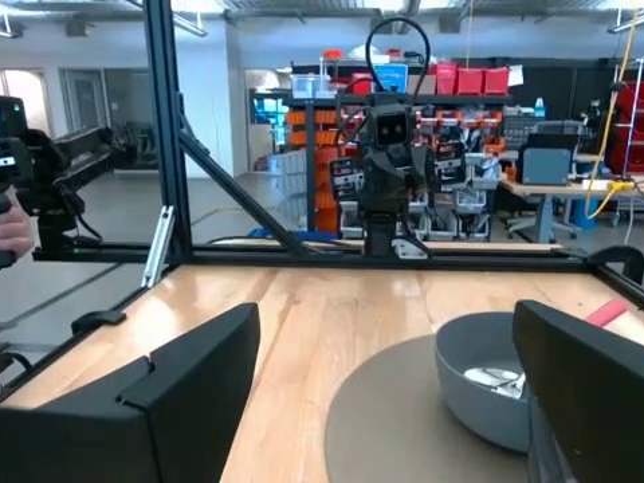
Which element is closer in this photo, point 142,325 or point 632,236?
point 142,325

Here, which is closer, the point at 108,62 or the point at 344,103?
the point at 344,103

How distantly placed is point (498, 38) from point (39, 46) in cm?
510.3

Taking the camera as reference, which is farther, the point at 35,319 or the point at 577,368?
the point at 35,319

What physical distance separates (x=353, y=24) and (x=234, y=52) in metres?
1.460

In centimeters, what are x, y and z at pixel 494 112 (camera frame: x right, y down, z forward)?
(87.2, -65.3, 214.8)

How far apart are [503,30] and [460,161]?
4.928 meters

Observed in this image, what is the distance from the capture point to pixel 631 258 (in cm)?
69.6

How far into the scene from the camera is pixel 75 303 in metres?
2.662

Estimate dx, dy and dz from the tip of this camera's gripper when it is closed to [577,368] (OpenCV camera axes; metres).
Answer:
(0.032, 0.005, -0.030)

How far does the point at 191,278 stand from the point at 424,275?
15.36 inches

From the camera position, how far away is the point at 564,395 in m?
0.083

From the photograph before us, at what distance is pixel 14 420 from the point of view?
0.127ft

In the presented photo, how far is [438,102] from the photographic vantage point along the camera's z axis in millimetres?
2145

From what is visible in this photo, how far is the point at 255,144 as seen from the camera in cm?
528.0

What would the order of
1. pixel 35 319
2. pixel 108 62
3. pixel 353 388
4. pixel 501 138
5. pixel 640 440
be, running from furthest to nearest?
pixel 108 62 → pixel 35 319 → pixel 501 138 → pixel 353 388 → pixel 640 440

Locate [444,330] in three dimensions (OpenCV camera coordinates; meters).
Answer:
(0.117, 0.085, 0.405)

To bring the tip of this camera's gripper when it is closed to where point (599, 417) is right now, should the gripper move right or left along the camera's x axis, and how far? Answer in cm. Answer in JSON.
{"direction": "right", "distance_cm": 3.3}

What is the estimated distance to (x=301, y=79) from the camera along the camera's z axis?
9.130 ft

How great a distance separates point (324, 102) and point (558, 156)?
1.371 meters

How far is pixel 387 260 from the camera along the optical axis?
2.489 ft

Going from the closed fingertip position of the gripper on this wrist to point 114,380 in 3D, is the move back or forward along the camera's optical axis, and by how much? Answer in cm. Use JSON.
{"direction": "back", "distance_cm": 4.2}

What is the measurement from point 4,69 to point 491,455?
243.78 inches

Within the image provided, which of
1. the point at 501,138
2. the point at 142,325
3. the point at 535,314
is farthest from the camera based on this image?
the point at 501,138

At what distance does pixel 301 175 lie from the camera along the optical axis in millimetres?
3043

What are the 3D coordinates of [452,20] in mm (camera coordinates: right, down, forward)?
(1448, -2435, 4713)

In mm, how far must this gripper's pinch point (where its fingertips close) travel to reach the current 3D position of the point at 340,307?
504
